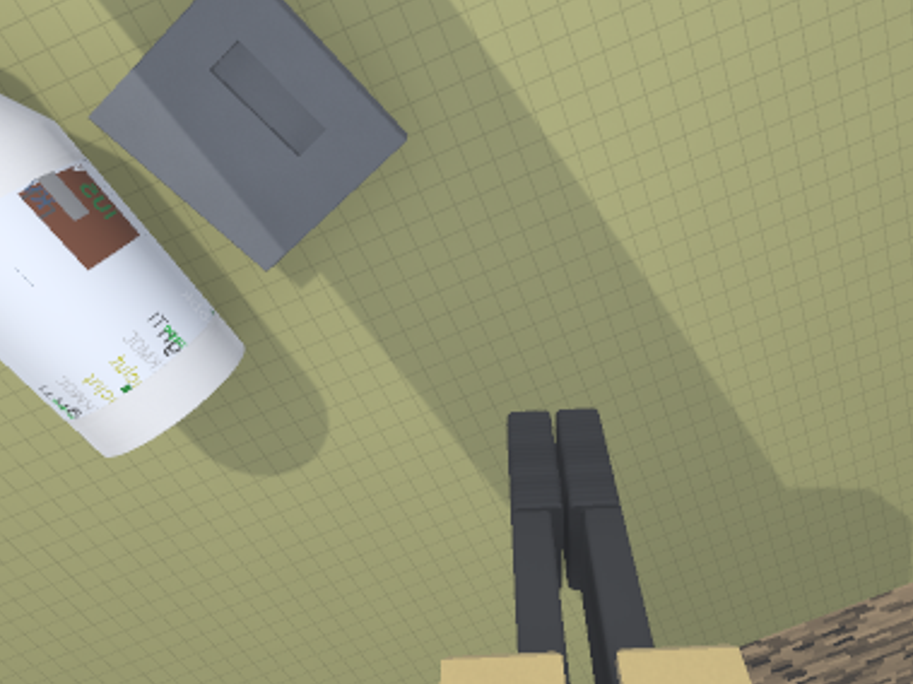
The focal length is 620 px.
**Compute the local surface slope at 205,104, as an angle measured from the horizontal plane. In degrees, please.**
0

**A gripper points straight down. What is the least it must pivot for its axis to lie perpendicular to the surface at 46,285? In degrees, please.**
25

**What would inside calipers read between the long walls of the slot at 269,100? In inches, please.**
0.5

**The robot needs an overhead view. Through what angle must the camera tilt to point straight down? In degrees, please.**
28

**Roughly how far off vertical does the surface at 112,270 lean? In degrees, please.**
33

